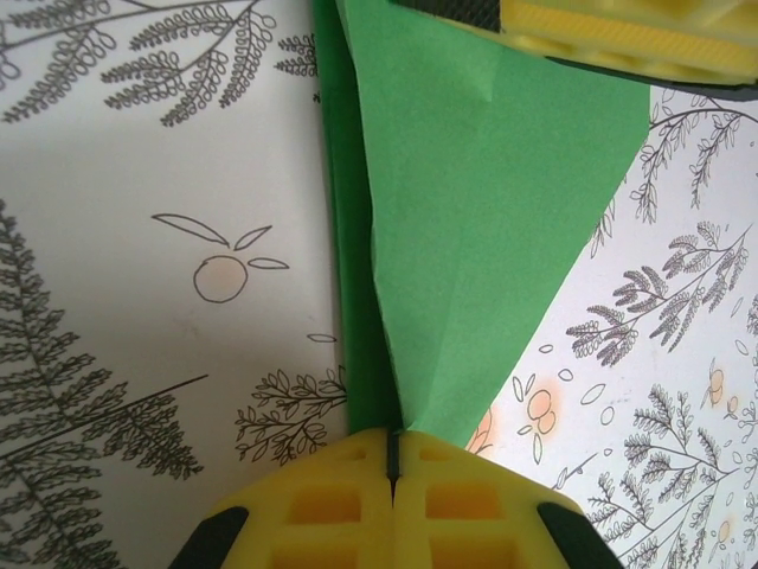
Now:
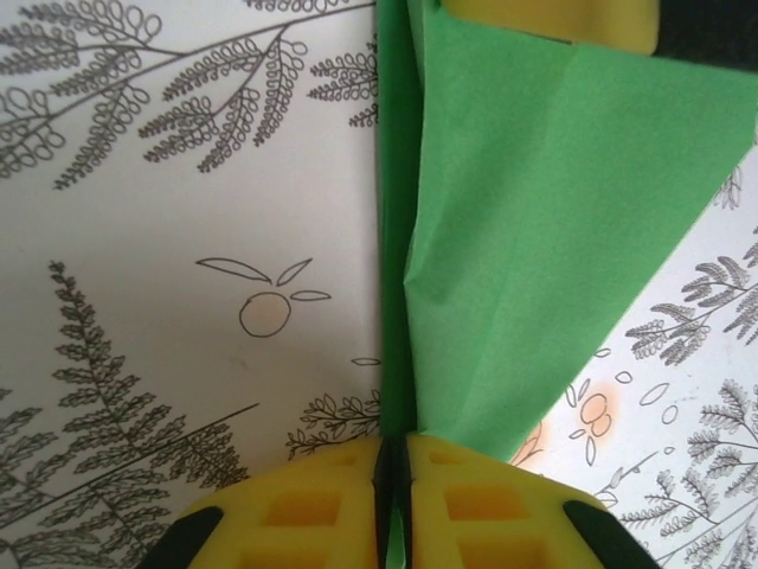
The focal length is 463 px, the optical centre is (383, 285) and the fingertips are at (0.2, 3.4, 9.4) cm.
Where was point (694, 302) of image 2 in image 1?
[624, 307]
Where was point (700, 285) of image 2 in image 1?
[628, 291]
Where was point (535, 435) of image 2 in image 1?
[486, 428]
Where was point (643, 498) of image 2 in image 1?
[587, 501]
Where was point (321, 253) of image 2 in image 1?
[280, 222]
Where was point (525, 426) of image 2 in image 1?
[476, 417]
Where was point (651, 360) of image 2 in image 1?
[590, 360]
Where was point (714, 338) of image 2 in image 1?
[642, 343]
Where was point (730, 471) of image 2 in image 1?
[661, 476]
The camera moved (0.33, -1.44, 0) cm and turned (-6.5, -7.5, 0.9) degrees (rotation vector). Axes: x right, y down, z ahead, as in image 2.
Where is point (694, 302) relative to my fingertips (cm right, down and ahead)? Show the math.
Same point in image 1: (624, 307)
Lens distortion: small
Corrected for the turn = (624, 307) rotated by (6.5, 7.5, -0.9) degrees = (708, 249)
Shift in y = 249 - 302 = -53 px
Pixels from centre = 249 - 285 = -36 px
Depth = (focal length * move down - pixels from centre * move ahead) / shift = (463 * (-1.44) - (-36) * 0) / (-53) = (-666.72 - 0) / (-53) = -666.72 / (-53) = 12.6 cm
Right of the camera = (x - centre x) * depth / focal length = (694 - 383) * 12.6 / 463 = 8.5 cm
Down from the camera = (y - centre y) * depth / focal length = (302 - 285) * 12.6 / 463 = 0.5 cm
Offset = (right, down, depth) - fingertips = (8.5, 0.5, 12.6) - (0.2, 3.4, 9.4) = (8.3, -2.9, 3.2) cm
If I closed now, would that point be between the fingertips? no
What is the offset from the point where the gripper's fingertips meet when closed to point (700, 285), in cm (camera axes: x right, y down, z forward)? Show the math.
Same point in image 1: (628, 291)
Lens distortion: small
Corrected for the turn = (628, 291) rotated by (6.5, 7.5, -0.9) degrees = (713, 232)
Shift in y = 232 - 285 = -53 px
Pixels from centre = 232 - 285 = -53 px
Depth = (focal length * move down - pixels from centre * move ahead) / shift = (463 * (-1.44) - (-53) * 0) / (-53) = (-666.72 - 0) / (-53) = -666.72 / (-53) = 12.6 cm
Right of the camera ≈ 8.8 cm
Down from the camera ≈ 0.0 cm
Offset = (right, down, depth) - fingertips = (8.8, 0.0, 12.6) - (0.2, 3.4, 9.4) = (8.6, -3.4, 3.2) cm
If I closed now, would that point be between the fingertips? no
